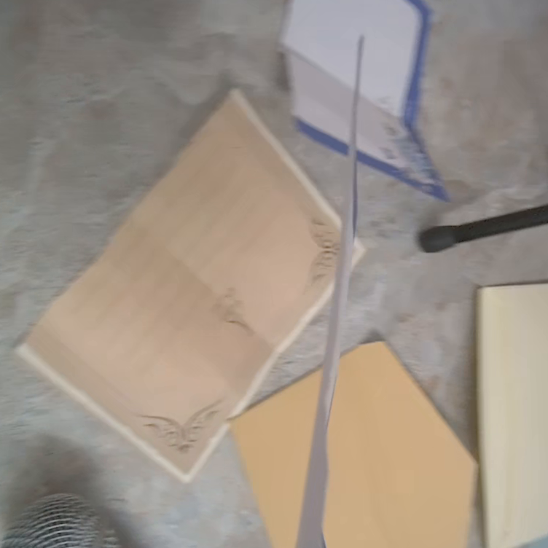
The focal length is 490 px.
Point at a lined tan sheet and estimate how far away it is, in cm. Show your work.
Location: (164, 337)
Edge pixels: (101, 416), (295, 165)
Apparent size = sqrt((295 - 101)**2 + (416 - 165)**2) = 317 px
Actual size ~ 18.2 cm
Distance = focal length * actual size / apparent size = 490 * 18.2 / 317 = 28.1 cm
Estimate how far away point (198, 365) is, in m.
0.287
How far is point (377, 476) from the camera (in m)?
0.360
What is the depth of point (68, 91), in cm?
24.9
